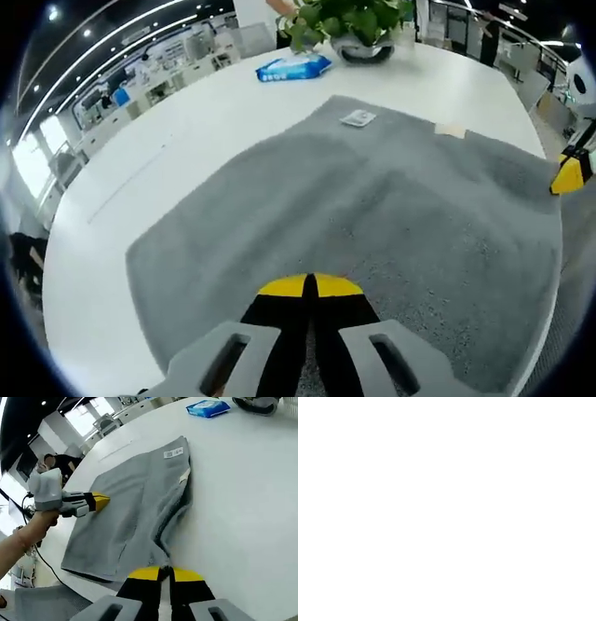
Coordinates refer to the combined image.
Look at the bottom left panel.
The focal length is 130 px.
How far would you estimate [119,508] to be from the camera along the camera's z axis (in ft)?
0.864

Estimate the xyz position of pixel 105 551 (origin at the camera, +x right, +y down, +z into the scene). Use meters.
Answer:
(-0.078, 0.075, 0.215)

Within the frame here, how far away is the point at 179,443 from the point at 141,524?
22.2 cm

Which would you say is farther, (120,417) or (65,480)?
(120,417)

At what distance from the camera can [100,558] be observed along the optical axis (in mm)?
214

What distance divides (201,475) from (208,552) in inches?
5.39

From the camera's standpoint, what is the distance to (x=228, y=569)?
0.378 ft

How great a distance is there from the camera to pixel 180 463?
0.804 feet

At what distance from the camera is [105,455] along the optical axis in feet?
2.060

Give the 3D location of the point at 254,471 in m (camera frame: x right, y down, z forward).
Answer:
(0.171, -0.061, 0.156)

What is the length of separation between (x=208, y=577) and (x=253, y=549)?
63 millimetres

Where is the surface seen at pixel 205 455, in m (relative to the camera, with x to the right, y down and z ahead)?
(0.115, -0.111, 0.235)

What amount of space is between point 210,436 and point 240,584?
31.8cm

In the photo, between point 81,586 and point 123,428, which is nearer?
point 81,586

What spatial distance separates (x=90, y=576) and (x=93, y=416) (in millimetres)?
5765

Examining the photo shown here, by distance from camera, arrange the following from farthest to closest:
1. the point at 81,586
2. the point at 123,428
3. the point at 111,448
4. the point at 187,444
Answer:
1. the point at 123,428
2. the point at 111,448
3. the point at 187,444
4. the point at 81,586

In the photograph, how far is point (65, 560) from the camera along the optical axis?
0.920 ft

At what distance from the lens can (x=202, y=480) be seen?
205 mm

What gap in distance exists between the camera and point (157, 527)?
0.180m

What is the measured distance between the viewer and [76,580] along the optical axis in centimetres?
23.6

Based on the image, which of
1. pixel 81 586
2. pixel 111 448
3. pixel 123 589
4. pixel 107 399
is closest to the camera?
pixel 123 589

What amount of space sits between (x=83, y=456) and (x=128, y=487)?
224.6 cm

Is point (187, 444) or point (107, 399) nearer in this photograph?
point (187, 444)
